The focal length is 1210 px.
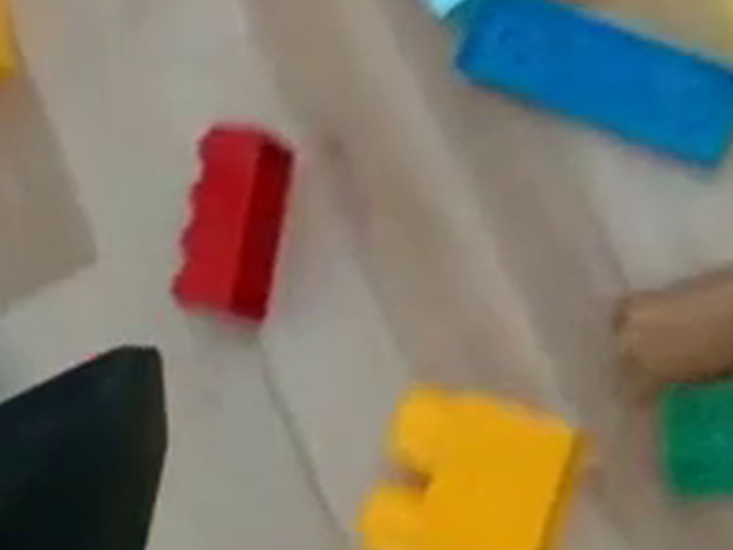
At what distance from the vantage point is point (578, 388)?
0.390 metres

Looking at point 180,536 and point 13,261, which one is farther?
point 13,261

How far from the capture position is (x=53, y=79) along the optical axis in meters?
0.473

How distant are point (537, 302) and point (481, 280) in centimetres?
2.1

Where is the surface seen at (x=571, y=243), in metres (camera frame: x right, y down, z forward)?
(0.068, -0.011, 0.399)

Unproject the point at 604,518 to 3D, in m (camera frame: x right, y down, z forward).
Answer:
(0.075, 0.076, 0.381)

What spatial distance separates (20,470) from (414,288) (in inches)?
13.13

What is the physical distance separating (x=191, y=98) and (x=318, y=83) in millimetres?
50

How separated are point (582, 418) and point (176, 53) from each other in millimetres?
204

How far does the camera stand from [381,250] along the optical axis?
16.50 inches

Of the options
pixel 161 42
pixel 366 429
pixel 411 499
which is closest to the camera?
pixel 411 499

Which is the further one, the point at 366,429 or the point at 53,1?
the point at 53,1

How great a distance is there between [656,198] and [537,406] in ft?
0.258

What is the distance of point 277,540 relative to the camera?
414mm

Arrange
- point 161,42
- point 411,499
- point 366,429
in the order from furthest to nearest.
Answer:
point 161,42, point 366,429, point 411,499

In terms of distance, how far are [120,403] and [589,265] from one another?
1.028ft

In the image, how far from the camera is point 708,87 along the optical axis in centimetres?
38.2

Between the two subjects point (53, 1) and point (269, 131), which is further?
point (53, 1)

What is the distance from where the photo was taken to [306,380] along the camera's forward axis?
1.378 feet

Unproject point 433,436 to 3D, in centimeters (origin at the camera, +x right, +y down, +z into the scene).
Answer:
(2.1, 4.9, 37.6)

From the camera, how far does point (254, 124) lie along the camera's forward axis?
443mm

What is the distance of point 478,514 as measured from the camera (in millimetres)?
364

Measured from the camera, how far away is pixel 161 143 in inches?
17.85
